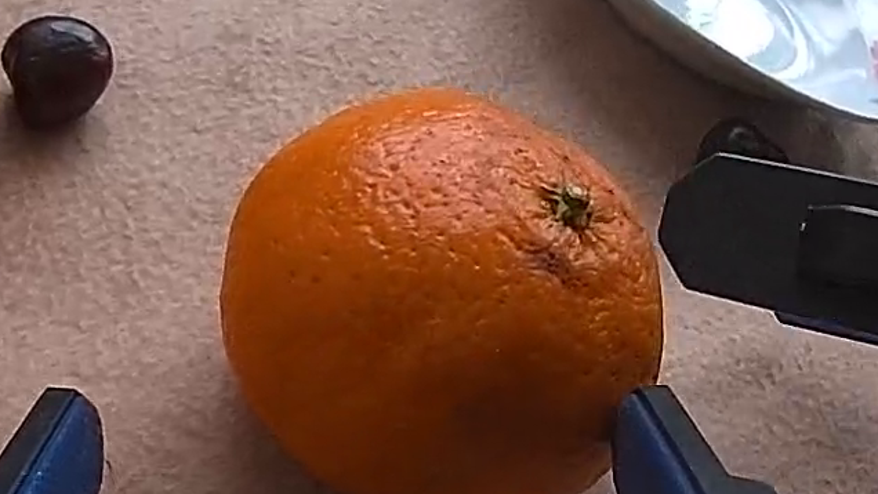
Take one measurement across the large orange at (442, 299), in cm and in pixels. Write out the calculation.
Physical span ~ 6.3 cm
Endpoints: (342, 490), (535, 124)
Apparent span = sqrt((535 - 342)**2 + (490 - 124)**2) = 414 px
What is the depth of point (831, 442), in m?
0.172
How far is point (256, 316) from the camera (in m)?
0.119
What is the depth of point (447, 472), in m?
0.114
